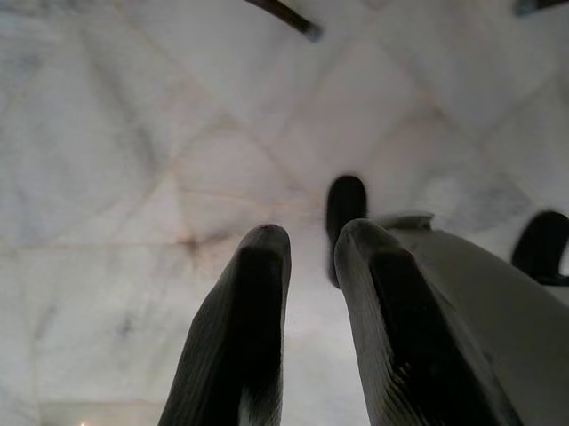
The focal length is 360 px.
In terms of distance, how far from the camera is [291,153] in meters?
0.67

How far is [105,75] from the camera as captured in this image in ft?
2.33

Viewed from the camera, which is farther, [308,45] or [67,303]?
[67,303]

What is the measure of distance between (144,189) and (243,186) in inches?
7.66

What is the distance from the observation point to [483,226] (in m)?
0.64

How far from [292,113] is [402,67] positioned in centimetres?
21.0

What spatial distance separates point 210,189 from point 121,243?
0.696 feet

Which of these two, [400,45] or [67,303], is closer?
[400,45]

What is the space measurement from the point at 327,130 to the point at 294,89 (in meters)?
0.10

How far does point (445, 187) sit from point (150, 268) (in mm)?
577

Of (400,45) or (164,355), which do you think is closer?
(400,45)

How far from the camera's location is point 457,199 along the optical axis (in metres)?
0.65

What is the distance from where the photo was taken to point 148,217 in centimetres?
70.5

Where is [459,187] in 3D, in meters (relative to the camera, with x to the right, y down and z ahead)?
(0.309, -0.040, 0.645)

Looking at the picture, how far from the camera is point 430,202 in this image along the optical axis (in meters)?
0.65

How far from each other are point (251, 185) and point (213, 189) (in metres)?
0.07

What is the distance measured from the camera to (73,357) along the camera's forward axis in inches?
29.68

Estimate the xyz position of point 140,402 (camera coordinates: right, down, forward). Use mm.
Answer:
(-299, 400, 747)

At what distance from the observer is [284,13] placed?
0.57 m

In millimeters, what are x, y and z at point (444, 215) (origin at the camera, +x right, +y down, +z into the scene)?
(285, 10, 649)

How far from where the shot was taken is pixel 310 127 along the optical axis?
66.3 centimetres
